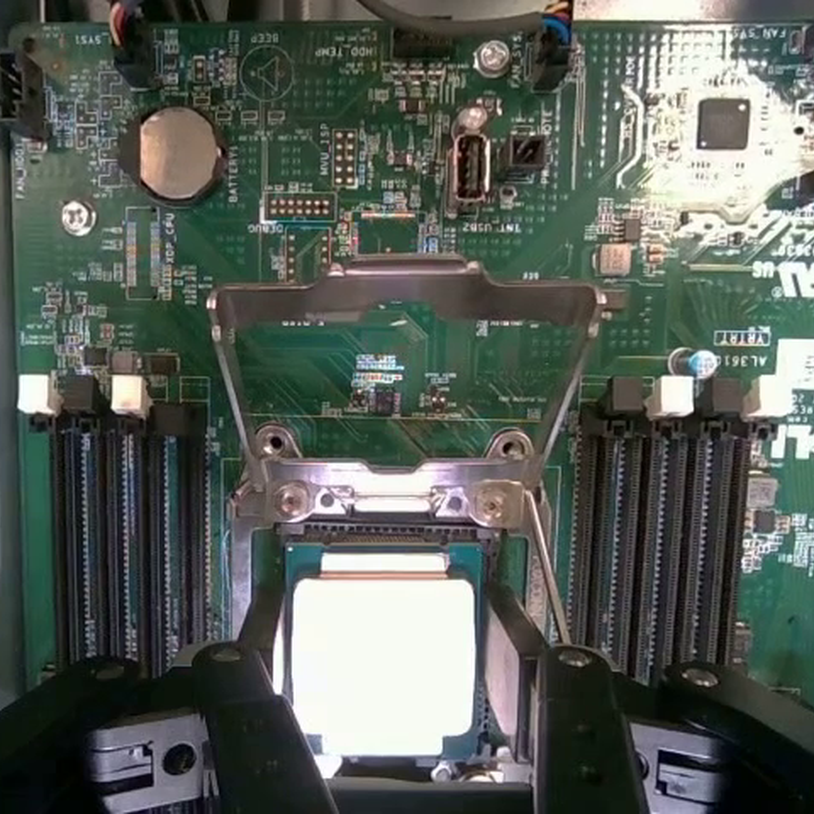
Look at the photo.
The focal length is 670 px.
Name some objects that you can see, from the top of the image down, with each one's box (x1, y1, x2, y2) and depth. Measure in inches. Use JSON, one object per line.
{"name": "metal screw", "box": [475, 41, 510, 78], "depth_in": 5.8}
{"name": "black square chip", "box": [697, 98, 751, 151], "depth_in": 5.7}
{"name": "metal screw", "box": [456, 105, 488, 131], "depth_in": 5.4}
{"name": "metal screw", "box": [61, 200, 97, 237], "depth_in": 6.1}
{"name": "metal CPU socket bracket", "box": [207, 254, 609, 643], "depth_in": 6.0}
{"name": "black memory slot", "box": [47, 424, 76, 670], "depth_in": 6.2}
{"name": "black memory slot", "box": [695, 427, 736, 663], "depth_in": 5.9}
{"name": "black memory slot", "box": [568, 431, 602, 643], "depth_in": 6.0}
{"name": "black memory slot", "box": [651, 431, 690, 672], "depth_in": 6.0}
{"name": "black memory slot", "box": [609, 434, 646, 672], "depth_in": 6.1}
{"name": "black memory slot", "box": [137, 434, 170, 678], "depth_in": 6.4}
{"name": "black memory slot", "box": [626, 434, 670, 683], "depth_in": 5.9}
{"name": "black memory slot", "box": [673, 438, 712, 661], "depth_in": 6.0}
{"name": "black memory slot", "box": [716, 438, 751, 665], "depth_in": 5.9}
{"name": "metal screw", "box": [275, 483, 310, 519], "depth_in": 6.0}
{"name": "metal screw", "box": [682, 668, 719, 689], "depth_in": 3.8}

